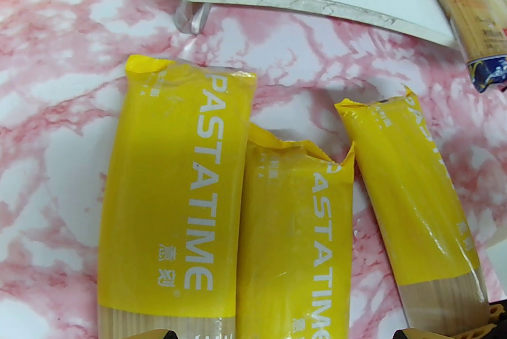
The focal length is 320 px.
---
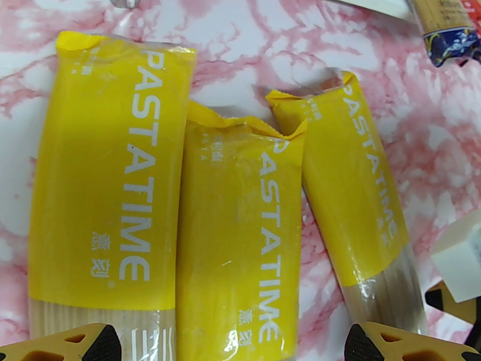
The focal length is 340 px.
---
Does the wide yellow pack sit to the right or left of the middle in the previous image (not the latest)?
right
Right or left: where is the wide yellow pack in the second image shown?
right
